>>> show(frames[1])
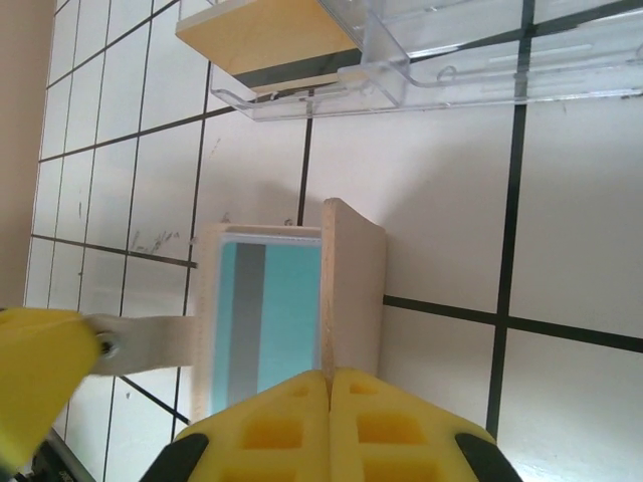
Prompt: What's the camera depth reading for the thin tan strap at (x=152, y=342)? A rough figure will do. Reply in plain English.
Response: In camera coordinates, the thin tan strap at (x=152, y=342) has a depth of 15 centimeters.

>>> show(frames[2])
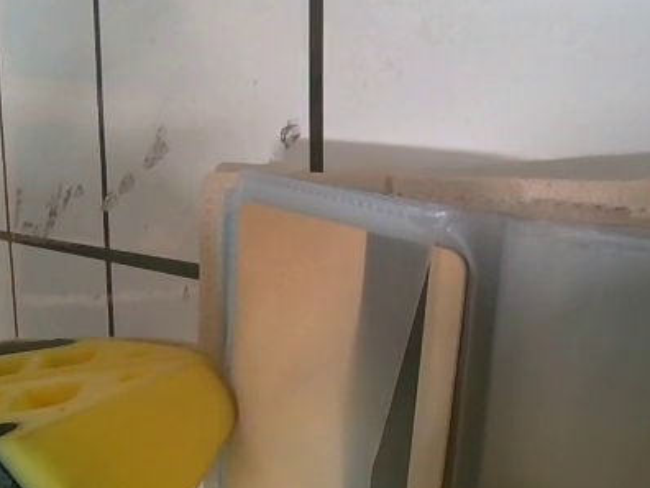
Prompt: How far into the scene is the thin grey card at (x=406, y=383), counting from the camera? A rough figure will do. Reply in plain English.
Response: From the lens, the thin grey card at (x=406, y=383) is about 9 centimeters away.

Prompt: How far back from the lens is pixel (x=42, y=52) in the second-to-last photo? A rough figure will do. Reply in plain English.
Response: The distance between the lens and pixel (x=42, y=52) in the second-to-last photo is 55 centimeters.

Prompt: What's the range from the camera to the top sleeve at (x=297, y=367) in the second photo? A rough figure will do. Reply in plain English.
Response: The picture puts the top sleeve at (x=297, y=367) in the second photo at a depth of 12 centimeters.

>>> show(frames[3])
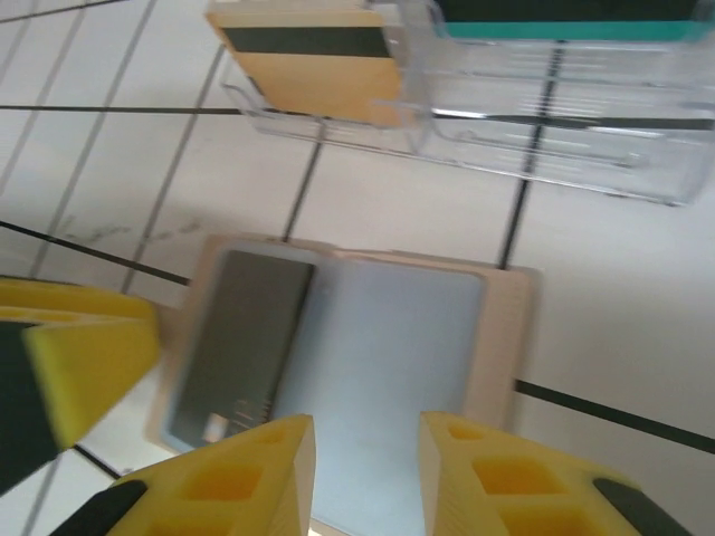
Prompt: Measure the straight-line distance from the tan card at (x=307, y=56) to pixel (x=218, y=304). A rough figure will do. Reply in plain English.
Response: The distance from the tan card at (x=307, y=56) to pixel (x=218, y=304) is 11 centimeters.

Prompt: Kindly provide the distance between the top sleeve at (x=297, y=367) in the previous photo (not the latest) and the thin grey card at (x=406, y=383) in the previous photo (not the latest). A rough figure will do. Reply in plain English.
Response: The 3D distance between the top sleeve at (x=297, y=367) in the previous photo (not the latest) and the thin grey card at (x=406, y=383) in the previous photo (not the latest) comes to 3 centimeters.

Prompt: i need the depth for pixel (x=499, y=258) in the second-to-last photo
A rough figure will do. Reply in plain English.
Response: Pixel (x=499, y=258) in the second-to-last photo appears at a camera distance of 8 centimeters.

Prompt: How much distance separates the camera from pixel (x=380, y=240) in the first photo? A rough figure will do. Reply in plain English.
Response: The range from the camera to pixel (x=380, y=240) in the first photo is 15 centimeters.

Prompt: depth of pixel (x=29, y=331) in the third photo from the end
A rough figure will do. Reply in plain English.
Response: Seen from the camera, pixel (x=29, y=331) in the third photo from the end lies at a depth of 12 centimeters.

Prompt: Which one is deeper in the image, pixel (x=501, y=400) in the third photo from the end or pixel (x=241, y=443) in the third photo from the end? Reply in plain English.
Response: Ranking pixel (x=241, y=443) in the third photo from the end and pixel (x=501, y=400) in the third photo from the end by depth, the farther comes out as pixel (x=501, y=400) in the third photo from the end.

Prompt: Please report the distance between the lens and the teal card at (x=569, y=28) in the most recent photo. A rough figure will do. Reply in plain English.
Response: The z-distance from the camera to the teal card at (x=569, y=28) in the most recent photo is 14 centimeters.

